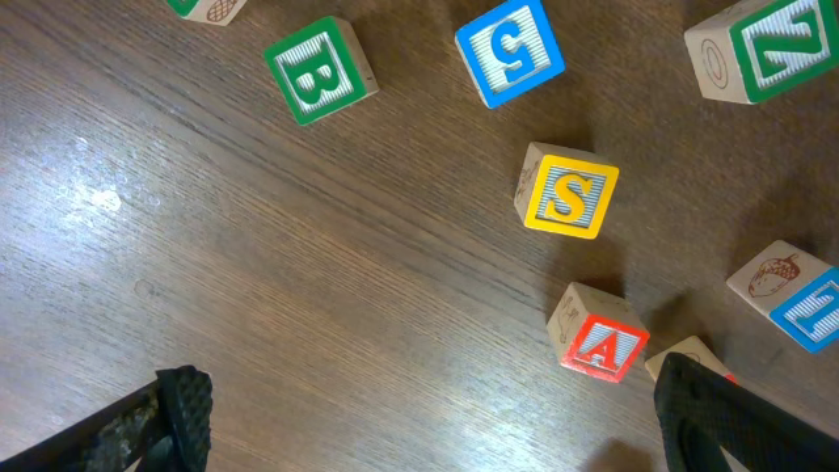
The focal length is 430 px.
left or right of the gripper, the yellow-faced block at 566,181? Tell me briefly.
Should be right.
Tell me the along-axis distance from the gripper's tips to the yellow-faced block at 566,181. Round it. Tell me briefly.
About 3 in, forward only.
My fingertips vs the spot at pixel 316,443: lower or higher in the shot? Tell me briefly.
The fingertips are higher in the shot.
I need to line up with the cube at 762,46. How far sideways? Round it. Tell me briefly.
Roughly 5 in to the right for the cube at 762,46.
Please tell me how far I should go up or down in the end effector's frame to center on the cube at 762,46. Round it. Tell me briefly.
Should be 3 in up.
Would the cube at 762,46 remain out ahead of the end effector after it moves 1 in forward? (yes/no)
yes
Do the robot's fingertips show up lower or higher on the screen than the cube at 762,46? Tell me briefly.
In the picture, the robot's fingertips appear lower than the cube at 762,46.
